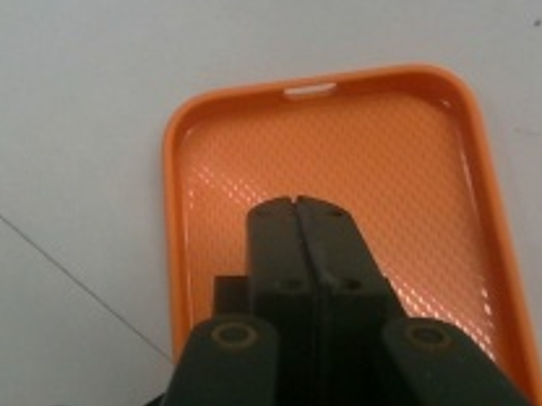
From the camera's viewpoint, is the spot at pixel x=376, y=284 closer in than the spot at pixel x=519, y=48?

yes

i need the depth for the spot at pixel x=480, y=230
(Unit: cm)

roughly 13.7 cm

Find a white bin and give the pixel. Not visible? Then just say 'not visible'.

not visible

